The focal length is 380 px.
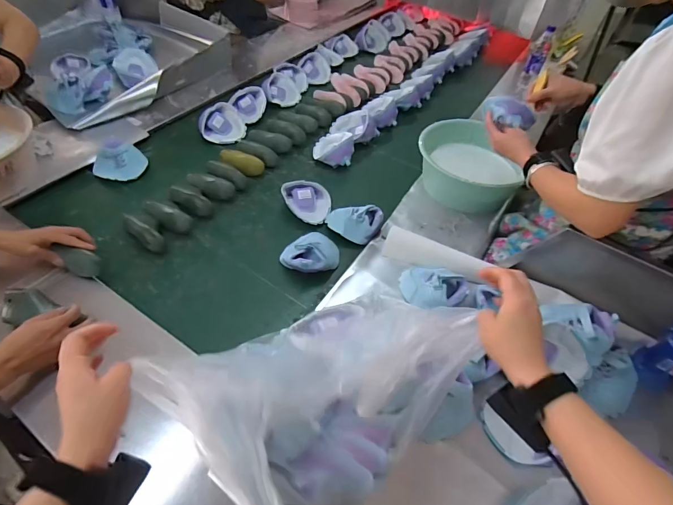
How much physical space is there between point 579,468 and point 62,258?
0.924 m

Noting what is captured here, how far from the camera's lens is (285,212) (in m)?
1.010

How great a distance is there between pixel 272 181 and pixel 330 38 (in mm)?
990

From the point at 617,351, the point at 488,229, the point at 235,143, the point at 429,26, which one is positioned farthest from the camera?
the point at 429,26

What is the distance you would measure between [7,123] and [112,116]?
290 mm

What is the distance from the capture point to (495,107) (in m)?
0.867

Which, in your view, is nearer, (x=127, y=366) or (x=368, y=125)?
(x=127, y=366)

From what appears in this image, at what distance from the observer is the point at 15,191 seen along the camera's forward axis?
2.954ft

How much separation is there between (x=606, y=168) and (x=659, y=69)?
0.143 meters

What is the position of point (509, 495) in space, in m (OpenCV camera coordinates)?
(0.260, 0.366, 0.578)

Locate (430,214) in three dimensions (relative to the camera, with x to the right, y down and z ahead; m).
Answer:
(0.249, -0.101, 1.009)

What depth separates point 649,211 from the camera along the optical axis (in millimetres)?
689

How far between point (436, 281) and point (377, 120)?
0.726 meters

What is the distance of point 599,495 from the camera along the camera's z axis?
328mm

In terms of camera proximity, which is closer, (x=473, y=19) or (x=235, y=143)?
(x=235, y=143)

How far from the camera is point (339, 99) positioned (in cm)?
134.9

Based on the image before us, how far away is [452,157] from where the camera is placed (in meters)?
1.126

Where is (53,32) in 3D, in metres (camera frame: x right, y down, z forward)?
(-1.089, -0.845, 1.412)

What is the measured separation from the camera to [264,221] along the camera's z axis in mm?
971

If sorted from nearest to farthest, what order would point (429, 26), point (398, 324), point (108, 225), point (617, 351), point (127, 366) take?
1. point (127, 366)
2. point (398, 324)
3. point (617, 351)
4. point (108, 225)
5. point (429, 26)

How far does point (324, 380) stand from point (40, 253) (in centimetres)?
68.6

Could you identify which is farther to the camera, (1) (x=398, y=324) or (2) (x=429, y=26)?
(2) (x=429, y=26)

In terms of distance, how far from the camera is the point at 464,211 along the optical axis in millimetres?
1004
